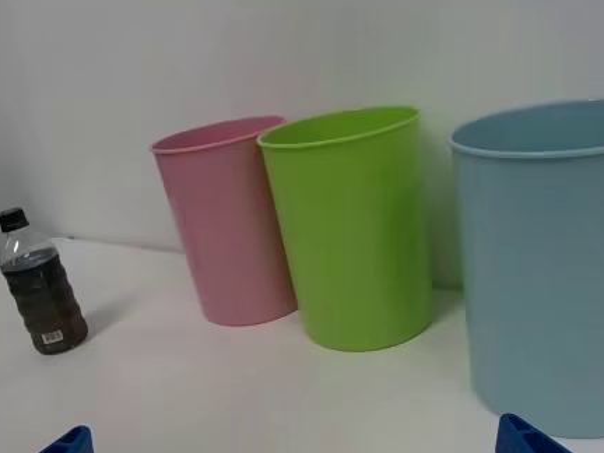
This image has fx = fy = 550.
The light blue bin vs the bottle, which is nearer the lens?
the light blue bin
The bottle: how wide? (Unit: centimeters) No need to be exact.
7 centimeters
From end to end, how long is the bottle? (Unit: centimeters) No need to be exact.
18 centimeters
